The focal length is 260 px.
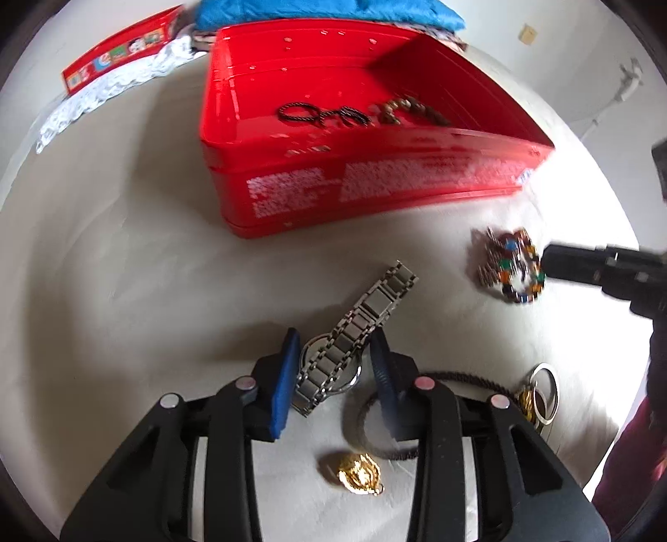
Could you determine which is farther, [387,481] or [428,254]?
[428,254]

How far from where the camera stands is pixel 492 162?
5.22 inches

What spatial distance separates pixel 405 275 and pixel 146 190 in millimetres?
186

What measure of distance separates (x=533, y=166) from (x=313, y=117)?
0.609 feet

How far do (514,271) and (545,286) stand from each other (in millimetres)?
52

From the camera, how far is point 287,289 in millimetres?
132

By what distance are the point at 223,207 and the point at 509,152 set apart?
17.5 cm

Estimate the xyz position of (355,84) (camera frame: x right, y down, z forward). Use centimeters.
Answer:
(2.3, -20.4, 22.6)

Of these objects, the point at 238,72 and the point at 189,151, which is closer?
the point at 189,151

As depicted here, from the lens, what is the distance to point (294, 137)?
8.5 cm

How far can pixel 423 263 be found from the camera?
5.83 inches

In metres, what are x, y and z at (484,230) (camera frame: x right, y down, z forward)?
(0.112, -0.030, 0.167)

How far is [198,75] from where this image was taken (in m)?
0.213

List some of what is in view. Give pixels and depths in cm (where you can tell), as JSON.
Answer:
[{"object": "silver metal watch", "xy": [355, 329], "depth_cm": 12.3}, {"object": "gold pendant", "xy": [360, 479], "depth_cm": 9.4}, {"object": "red tin box", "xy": [375, 195], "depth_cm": 13.7}, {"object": "red lid", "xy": [121, 44]}, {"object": "dark braided cord", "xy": [459, 380]}]

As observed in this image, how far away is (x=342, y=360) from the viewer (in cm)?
11.7

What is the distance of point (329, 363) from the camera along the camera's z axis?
0.116 meters

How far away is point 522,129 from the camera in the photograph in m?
0.157

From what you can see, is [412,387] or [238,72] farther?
[238,72]
